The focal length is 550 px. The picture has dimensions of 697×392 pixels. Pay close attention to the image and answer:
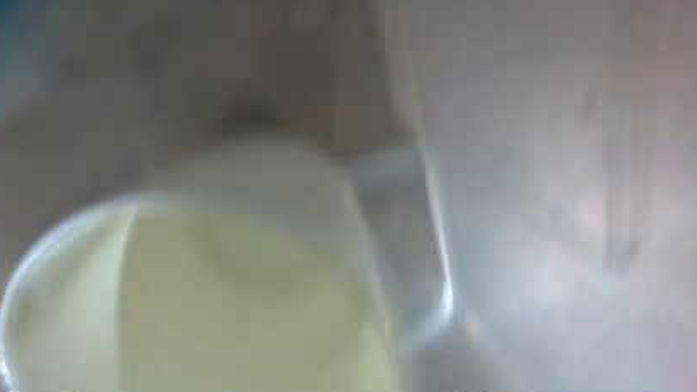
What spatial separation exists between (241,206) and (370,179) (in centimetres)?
4.6

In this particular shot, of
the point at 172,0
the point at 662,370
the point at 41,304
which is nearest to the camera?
the point at 172,0

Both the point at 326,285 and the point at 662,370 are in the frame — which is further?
the point at 662,370

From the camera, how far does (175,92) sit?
17.3cm

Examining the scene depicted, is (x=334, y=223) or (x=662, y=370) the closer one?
(x=334, y=223)

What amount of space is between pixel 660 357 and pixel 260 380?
17.2 cm

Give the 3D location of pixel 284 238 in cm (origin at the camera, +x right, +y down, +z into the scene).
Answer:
(-2.4, 1.5, 19.7)

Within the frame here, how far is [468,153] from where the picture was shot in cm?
19.8

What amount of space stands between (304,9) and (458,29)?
49mm

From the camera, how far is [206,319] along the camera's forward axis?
0.200 metres

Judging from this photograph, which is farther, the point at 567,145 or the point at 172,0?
the point at 567,145

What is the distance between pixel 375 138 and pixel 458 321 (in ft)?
0.279

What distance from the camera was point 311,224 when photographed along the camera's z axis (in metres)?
0.197

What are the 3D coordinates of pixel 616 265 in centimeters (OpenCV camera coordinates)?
(10.3, 2.8, 22.6)

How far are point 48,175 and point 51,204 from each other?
10 mm

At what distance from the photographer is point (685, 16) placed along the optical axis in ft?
0.634

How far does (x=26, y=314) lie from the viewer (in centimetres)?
18.5

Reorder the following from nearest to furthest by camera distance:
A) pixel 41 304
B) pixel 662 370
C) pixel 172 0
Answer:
pixel 172 0 < pixel 41 304 < pixel 662 370

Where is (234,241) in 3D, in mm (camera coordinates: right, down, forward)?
(-41, 16, 194)

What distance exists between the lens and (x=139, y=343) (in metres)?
0.195

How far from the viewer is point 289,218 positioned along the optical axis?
7.64 inches

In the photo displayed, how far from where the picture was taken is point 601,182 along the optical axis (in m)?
0.211

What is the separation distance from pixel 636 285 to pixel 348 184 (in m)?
0.126
